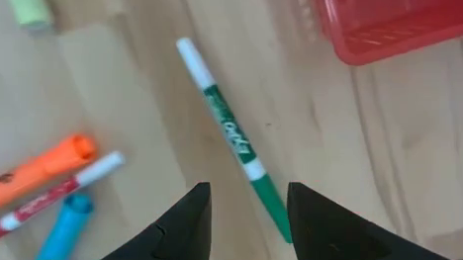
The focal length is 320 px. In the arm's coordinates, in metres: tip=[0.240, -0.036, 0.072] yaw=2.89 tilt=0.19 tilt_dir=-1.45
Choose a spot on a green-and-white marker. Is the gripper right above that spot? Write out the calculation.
Green-and-white marker: pixel (262, 185)
Spot straight below the gripper: (246, 146)
Gap right in the picture: about 0.009 m
Gap up in the picture: about -0.023 m
Picture right, in the arm's axes = (cos(yaw), sin(yaw)) = (cos(2.89), sin(2.89)) = (-0.969, 0.249)
Picture up, in the arm's axes = (-sin(yaw), cos(yaw)) = (-0.249, -0.969)
Move = gap right * picture right + gap up * picture up = 0.009 * (-0.969, 0.249) + (-0.023) * (-0.249, -0.969) = (-0.003, 0.025) m
New position = tip + move = (0.240, -0.036) + (-0.003, 0.025) = (0.237, -0.011) m
Length of the move = sqrt((-0.003)^2 + 0.025^2) = 0.025 m
Lined up (within 0.02 m)? 0.025 >= 0.02, so no
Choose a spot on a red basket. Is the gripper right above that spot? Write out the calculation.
Red basket: pixel (399, 4)
Spot straight below the gripper: (246, 146)
Gap right in the picture: about 0.082 m
Gap up in the picture: about 0.079 m
Picture right, in the arm's axes = (cos(yaw), sin(yaw)) = (cos(2.89), sin(2.89)) = (-0.969, 0.249)
Picture up, in the arm's axes = (-sin(yaw), cos(yaw)) = (-0.249, -0.969)
Move = gap right * picture right + gap up * picture up = 0.082 * (-0.969, 0.249) + 0.079 * (-0.249, -0.969) = (-0.099, -0.056) m
New position = tip + move = (0.240, -0.036) + (-0.099, -0.056) = (0.141, -0.092) m
Length of the move = sqrt((-0.099)^2 + (-0.056)^2) = 0.114 m
Lined up (within 0.02 m)? 0.114 >= 0.02, so no
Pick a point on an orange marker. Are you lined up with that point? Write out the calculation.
Orange marker: pixel (73, 152)
Spot straight below the gripper: (246, 146)
Gap right in the picture: about -0.100 m
Gap up in the picture: about -0.004 m
Picture right, in the arm's axes = (cos(yaw), sin(yaw)) = (cos(2.89), sin(2.89)) = (-0.969, 0.249)
Picture up, in the arm's axes = (-sin(yaw), cos(yaw)) = (-0.249, -0.969)
Move = gap right * picture right + gap up * picture up = -0.100 * (-0.969, 0.249) + (-0.004) * (-0.249, -0.969) = (0.098, -0.021) m
New position = tip + move = (0.240, -0.036) + (0.098, -0.021) = (0.338, -0.057) m
Length of the move = sqrt(0.098^2 + (-0.021)^2) = 0.100 m
Lined up (within 0.02 m)? 0.100 >= 0.02, so no
